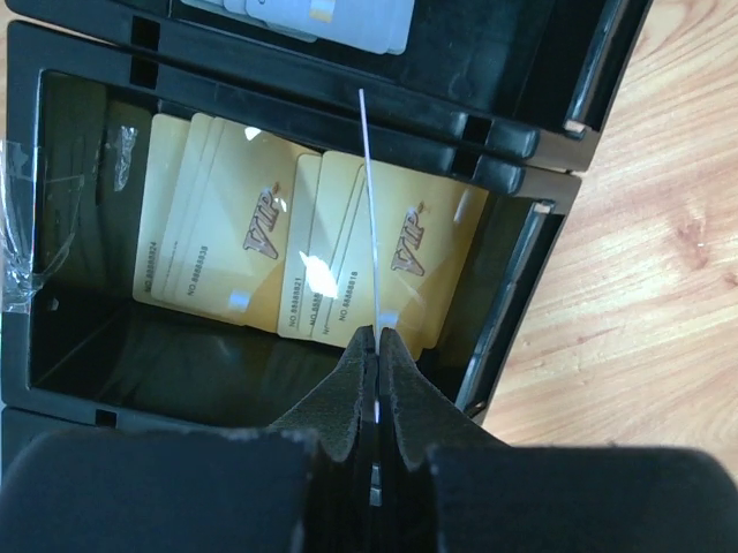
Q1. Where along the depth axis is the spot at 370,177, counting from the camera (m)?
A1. About 0.206 m from the camera.

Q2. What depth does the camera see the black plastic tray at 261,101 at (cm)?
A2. I'd say 13.9 cm.

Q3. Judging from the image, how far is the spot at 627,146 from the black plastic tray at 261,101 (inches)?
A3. It comes to 6.3 in.

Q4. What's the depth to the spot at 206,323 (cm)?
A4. I'd say 23.1 cm.

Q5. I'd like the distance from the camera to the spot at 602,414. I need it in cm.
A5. About 26.1 cm from the camera.

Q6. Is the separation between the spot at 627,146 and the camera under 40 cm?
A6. Yes

